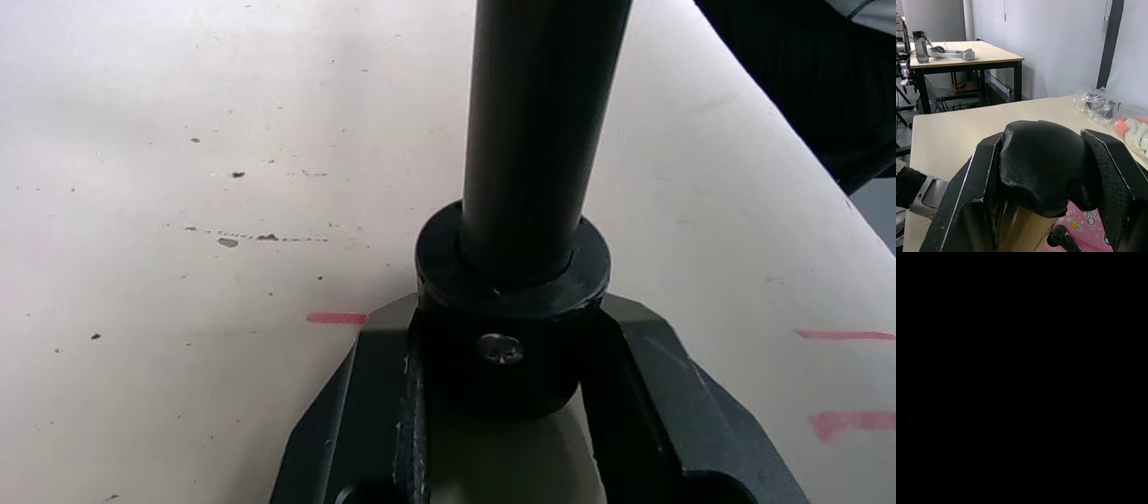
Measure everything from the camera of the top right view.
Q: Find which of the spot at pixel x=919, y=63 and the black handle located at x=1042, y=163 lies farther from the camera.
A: It would be the spot at pixel x=919, y=63.
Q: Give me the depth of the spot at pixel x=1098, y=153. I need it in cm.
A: It's about 7.7 cm away.
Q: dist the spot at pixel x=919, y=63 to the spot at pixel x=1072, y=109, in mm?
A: Estimated: 1143 mm.
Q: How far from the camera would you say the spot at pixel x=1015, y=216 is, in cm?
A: I'd estimate 8.5 cm.
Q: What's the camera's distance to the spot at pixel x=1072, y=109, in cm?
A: Close to 89.3 cm.
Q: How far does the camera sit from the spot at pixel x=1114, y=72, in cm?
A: Depth: 104.9 cm.
